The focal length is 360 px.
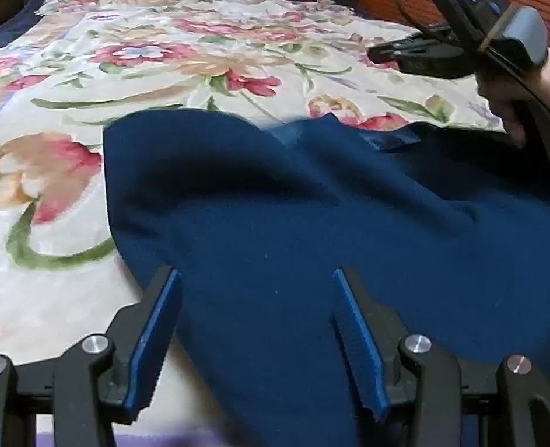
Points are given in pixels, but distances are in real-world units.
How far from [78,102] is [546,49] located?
0.50 m

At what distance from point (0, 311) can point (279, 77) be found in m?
0.52

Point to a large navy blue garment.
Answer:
(321, 227)

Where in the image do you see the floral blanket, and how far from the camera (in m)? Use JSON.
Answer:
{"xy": [158, 58], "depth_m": 0.574}

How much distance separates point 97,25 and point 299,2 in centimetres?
107.7

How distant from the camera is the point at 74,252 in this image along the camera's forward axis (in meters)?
0.22

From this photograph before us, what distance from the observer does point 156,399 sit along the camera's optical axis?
14.6 cm

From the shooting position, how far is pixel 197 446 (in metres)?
0.13

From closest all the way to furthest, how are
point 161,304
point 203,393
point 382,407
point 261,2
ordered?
point 382,407 → point 161,304 → point 203,393 → point 261,2

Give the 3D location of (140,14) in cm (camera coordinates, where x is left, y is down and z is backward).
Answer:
(42.2, -64.5, -92.6)

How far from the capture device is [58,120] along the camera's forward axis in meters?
0.35

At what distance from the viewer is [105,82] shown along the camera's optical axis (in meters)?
0.46

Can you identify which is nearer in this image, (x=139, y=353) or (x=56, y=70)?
(x=139, y=353)

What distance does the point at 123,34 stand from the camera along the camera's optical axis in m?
0.71

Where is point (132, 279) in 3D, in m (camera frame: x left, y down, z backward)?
(0.089, 0.037, -0.212)

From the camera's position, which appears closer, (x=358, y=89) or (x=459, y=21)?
(x=459, y=21)

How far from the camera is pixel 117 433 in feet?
0.41

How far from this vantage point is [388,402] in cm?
6.7

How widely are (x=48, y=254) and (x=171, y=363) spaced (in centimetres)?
12.4
